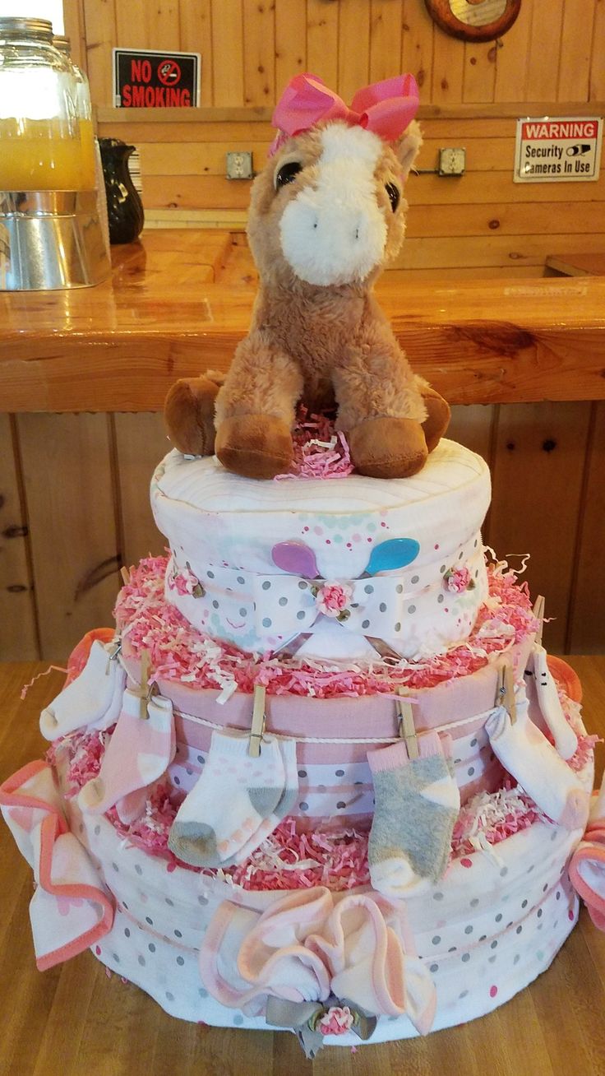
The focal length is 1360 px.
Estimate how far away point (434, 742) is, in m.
0.909
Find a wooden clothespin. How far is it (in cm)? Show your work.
Position in the image: (257, 721)
Endpoints: (254, 758), (260, 684)
Size in the image = √((260 - 254)² + (758 - 684)²) = 74 px
Actual size ≈ 4.9 cm
Depth = focal length · actual size / size in the image = 1360 · 4.9 / 74 = 90.1 cm
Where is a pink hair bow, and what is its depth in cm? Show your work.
Position in the image: (362, 111)
Endpoints: (273, 113), (417, 104)
Size in the image = √((417 - 273)² + (113 - 104)²) = 144 px
Actual size ≈ 9.3 cm
Depth = focal length · actual size / size in the image = 1360 · 9.3 / 144 = 87.8 cm
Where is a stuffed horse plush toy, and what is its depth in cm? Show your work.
Position in the image: (322, 294)
Endpoints: (287, 468), (361, 90)
Size in the image = √((361 - 287)² + (468 - 90)²) = 385 px
Actual size ≈ 25.5 cm
Depth = focal length · actual size / size in the image = 1360 · 25.5 / 385 = 90.1 cm
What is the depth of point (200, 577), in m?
0.943
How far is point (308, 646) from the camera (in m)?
0.920
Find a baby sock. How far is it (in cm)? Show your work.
Position in the image: (411, 817)
Endpoints: (402, 897), (422, 735)
Size in the image = √((422 - 402)² + (897 - 735)²) = 163 px
Actual size ≈ 10.7 cm
Depth = focal length · actual size / size in the image = 1360 · 10.7 / 163 = 89.3 cm
